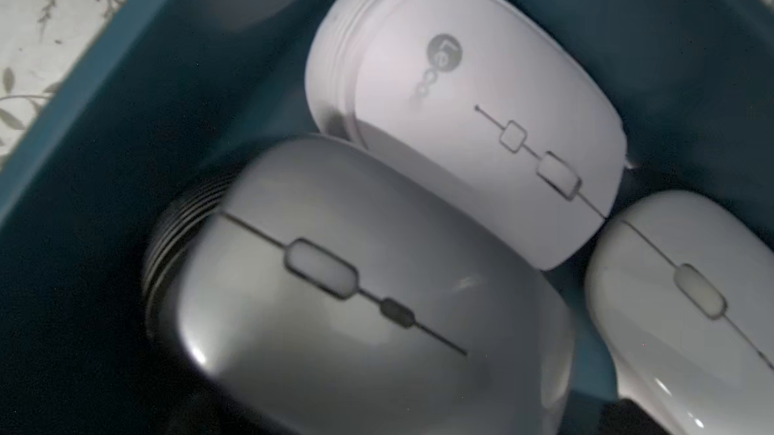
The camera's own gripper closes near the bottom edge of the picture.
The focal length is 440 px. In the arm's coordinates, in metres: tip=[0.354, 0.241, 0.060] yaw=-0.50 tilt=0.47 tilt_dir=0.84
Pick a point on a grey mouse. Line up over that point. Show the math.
Grey mouse: at (353, 310)
Where the gripper would land: (414, 421)
Error right in the image: about -0.013 m
Error up in the image: about 0.024 m
Image right, in the arm's axes = (cos(yaw), sin(yaw)) = (cos(-0.50), sin(-0.50)) = (0.878, -0.479)
Image up, in the arm's axes = (-sin(yaw), cos(yaw)) = (0.479, 0.878)
Move = error right * image right + error up * image up = -0.013 * (0.878, -0.479) + 0.024 * (0.479, 0.878) = (0.000, 0.027) m
New position = tip + move = (0.354, 0.241) + (0.000, 0.027) = (0.354, 0.268) m
Length of the move = sqrt(0.000^2 + 0.027^2) = 0.027 m
Lined up to begin with (within 0.02 m)? 0.027 >= 0.02, so no
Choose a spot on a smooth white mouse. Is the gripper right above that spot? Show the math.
Smooth white mouse: at (739, 365)
Where the gripper would land: (414, 421)
Error right in the image: about 0.098 m
Error up in the image: about -0.001 m
Image right, in the arm's axes = (cos(yaw), sin(yaw)) = (cos(-0.50), sin(-0.50)) = (0.878, -0.479)
Image up, in the arm's axes = (-sin(yaw), cos(yaw)) = (0.479, 0.878)
Move = error right * image right + error up * image up = 0.098 * (0.878, -0.479) + (-0.001) * (0.479, 0.878) = (0.086, -0.048) m
New position = tip + move = (0.354, 0.241) + (0.086, -0.048) = (0.440, 0.193) m
Length of the move = sqrt(0.086^2 + (-0.048)^2) = 0.098 m
Lined up (within 0.02 m)? 0.098 >= 0.02, so no
